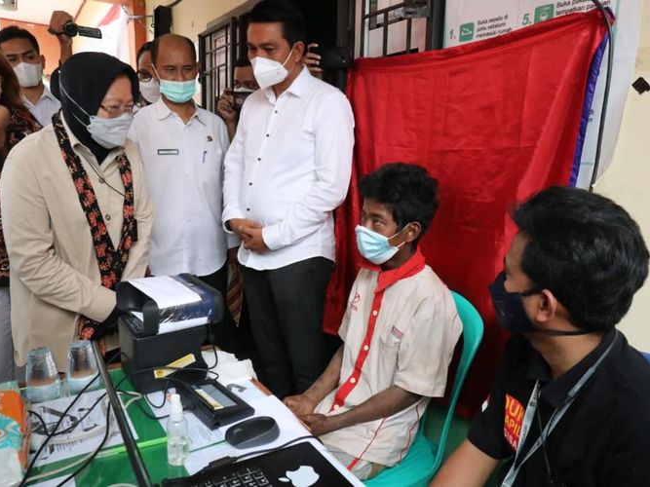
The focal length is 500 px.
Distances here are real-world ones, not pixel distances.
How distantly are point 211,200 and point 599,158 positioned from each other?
1.61 metres

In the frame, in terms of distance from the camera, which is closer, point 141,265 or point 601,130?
point 601,130

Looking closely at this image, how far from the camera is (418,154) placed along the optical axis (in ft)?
6.01

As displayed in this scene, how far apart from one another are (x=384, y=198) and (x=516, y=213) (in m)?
0.59

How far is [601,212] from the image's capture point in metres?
0.84

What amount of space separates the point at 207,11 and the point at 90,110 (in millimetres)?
2959

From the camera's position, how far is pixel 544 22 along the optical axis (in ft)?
4.46

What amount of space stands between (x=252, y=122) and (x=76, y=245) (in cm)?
90

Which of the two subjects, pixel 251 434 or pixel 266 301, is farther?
pixel 266 301

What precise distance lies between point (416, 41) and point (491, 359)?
1.26 meters

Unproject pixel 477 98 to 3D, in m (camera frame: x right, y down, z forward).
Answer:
(0.49, -0.46, 1.59)

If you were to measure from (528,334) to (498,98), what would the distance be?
85cm

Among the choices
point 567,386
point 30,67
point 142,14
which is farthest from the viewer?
point 142,14

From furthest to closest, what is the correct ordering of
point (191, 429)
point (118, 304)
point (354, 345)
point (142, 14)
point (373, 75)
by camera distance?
point (142, 14) > point (373, 75) > point (354, 345) > point (118, 304) > point (191, 429)

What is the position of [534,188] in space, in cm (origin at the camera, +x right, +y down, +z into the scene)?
(60, -16, 142)

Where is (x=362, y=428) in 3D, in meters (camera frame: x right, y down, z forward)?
(0.11, 0.53, 1.43)

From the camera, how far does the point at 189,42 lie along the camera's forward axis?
90.5 inches

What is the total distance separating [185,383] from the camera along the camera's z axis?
117cm

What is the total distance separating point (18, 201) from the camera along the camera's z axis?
1509mm

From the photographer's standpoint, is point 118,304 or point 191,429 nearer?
point 191,429

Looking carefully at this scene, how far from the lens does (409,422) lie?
4.81 feet

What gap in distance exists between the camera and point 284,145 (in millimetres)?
1992

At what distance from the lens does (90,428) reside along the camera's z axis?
1.06 meters
